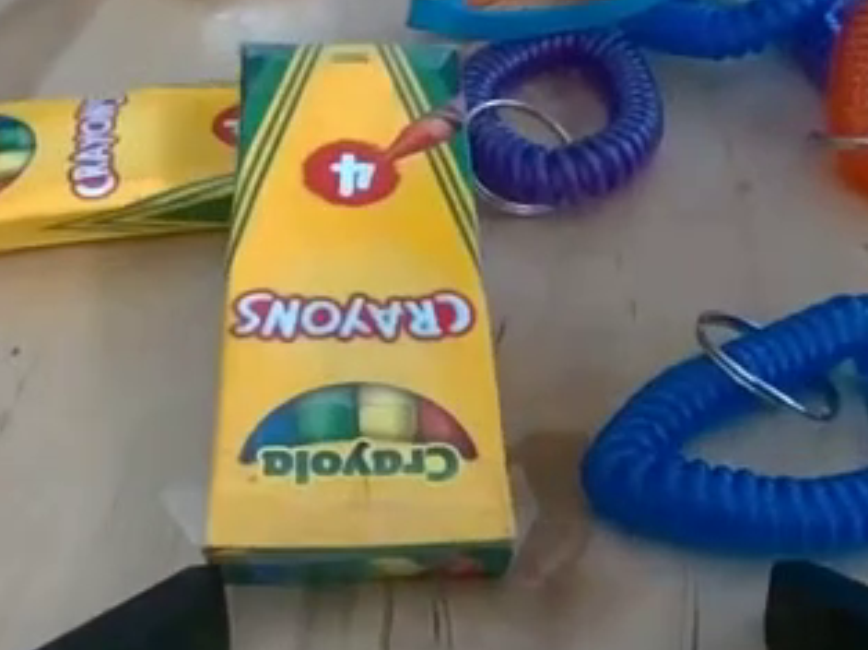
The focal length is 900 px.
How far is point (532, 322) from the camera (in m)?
0.146
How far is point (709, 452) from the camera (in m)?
0.127
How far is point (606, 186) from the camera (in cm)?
15.8
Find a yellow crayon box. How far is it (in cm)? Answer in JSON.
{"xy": [360, 479], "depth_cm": 10.9}
